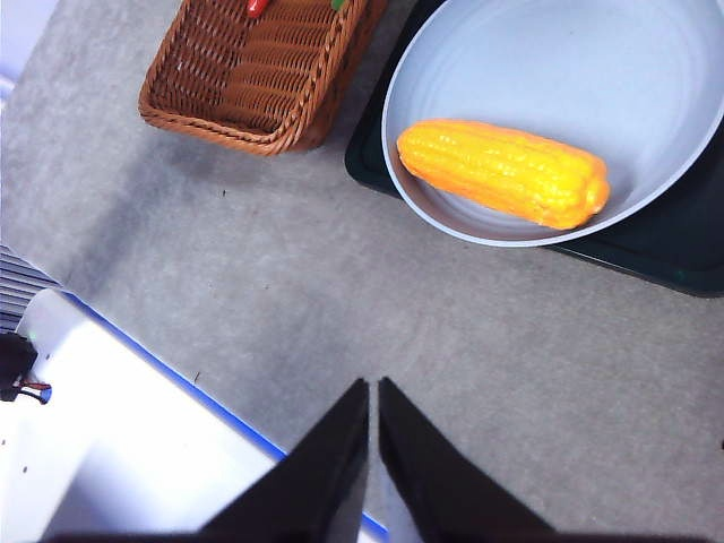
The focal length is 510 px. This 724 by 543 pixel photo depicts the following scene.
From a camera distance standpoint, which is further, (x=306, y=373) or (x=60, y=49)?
(x=60, y=49)

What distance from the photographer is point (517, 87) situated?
0.336m

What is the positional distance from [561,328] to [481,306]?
0.048m

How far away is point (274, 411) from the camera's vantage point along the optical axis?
1.197 feet

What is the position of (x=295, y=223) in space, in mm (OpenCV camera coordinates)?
(-60, -37, 403)

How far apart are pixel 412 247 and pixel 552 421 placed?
0.139m

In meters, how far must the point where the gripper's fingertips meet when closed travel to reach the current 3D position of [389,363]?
0.212

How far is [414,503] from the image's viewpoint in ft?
0.239

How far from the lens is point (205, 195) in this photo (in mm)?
463

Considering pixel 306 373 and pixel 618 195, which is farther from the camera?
pixel 306 373

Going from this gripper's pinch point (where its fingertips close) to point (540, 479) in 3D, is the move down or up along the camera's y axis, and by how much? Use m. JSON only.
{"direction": "down", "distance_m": 0.082}

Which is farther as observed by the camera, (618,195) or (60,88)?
(60,88)

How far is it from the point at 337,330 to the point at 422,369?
0.229 ft

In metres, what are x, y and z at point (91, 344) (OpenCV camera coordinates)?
(-0.257, 0.069, 0.472)

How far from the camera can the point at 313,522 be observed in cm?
6.7

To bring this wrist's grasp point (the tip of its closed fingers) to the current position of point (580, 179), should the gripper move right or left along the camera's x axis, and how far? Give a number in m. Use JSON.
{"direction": "right", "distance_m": 0.104}

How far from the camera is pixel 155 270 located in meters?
0.467

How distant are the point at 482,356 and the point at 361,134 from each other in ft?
0.633

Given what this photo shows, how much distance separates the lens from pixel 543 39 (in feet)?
1.103

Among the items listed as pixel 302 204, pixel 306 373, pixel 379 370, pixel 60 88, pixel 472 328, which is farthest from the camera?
pixel 60 88

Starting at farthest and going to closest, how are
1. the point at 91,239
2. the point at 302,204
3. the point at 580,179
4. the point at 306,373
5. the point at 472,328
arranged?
1. the point at 91,239
2. the point at 302,204
3. the point at 306,373
4. the point at 472,328
5. the point at 580,179

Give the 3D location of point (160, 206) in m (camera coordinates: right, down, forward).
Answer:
(-0.202, -0.061, 0.489)

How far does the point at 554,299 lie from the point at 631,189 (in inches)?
2.83

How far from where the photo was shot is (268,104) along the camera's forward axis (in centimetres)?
44.4

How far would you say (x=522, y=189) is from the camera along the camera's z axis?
0.272 metres

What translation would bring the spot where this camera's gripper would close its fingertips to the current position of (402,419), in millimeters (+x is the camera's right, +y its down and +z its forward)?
(5, -2, -27)

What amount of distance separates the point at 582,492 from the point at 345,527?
8.79 inches
